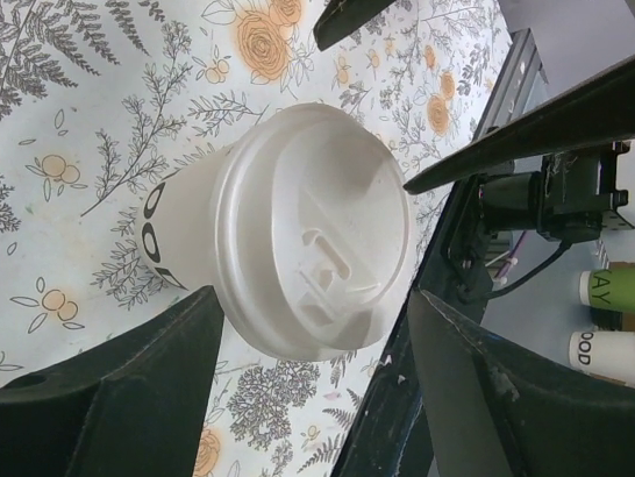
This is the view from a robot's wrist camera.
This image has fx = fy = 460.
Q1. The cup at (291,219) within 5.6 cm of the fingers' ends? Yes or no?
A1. Yes.

